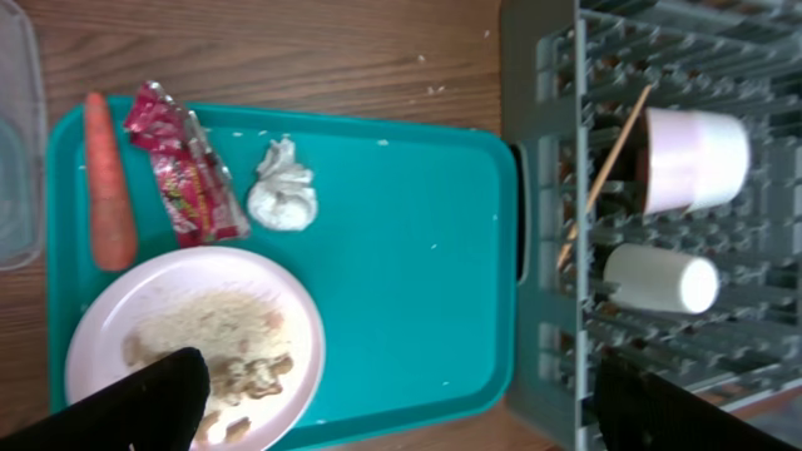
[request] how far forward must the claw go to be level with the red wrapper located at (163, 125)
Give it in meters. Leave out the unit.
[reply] 0.217
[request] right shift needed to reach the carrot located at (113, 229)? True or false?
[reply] false
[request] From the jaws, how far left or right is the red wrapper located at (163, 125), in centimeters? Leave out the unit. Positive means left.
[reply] 16.8
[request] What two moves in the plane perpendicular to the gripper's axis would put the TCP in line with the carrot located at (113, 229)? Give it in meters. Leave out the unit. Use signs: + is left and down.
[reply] 0.207, 0.058
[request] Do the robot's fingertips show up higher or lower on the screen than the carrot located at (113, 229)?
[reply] lower
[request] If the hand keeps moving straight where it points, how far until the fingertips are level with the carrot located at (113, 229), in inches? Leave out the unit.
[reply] 7.4
